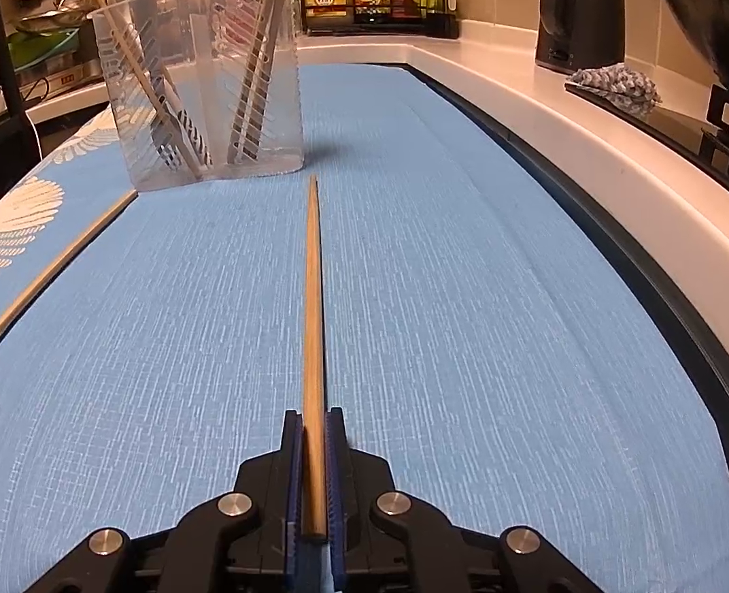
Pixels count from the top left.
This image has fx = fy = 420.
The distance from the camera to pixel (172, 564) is 0.054 metres.
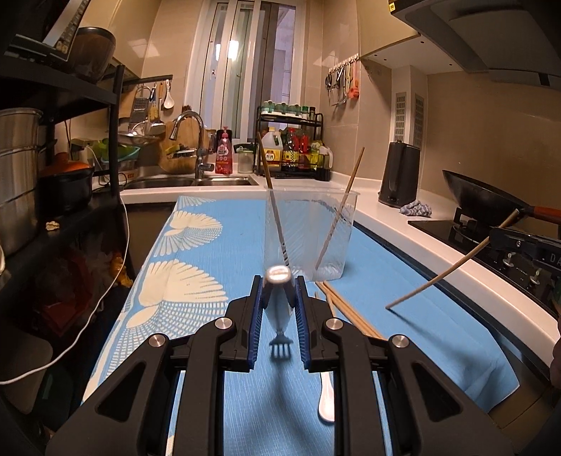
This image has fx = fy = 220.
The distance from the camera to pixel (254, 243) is 0.483 metres.
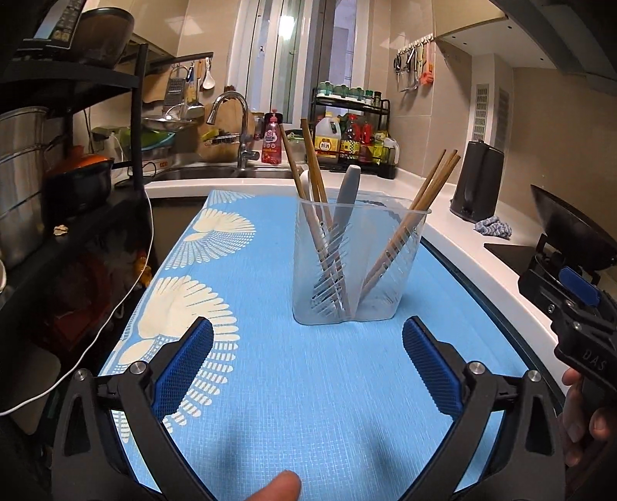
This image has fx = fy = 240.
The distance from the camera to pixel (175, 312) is 0.260 metres.
